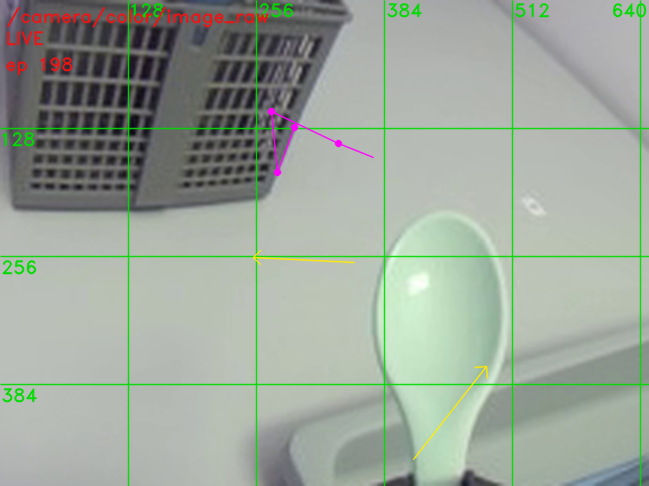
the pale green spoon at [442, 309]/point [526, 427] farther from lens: point [526, 427]
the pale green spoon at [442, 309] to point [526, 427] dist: 0.228 m
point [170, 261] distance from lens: 0.328 m
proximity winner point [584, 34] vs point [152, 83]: point [152, 83]
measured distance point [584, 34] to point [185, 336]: 0.639 m
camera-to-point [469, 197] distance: 0.462 m
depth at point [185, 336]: 0.299 m
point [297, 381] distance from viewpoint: 0.301 m
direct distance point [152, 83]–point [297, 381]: 0.147 m
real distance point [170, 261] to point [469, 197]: 0.222 m
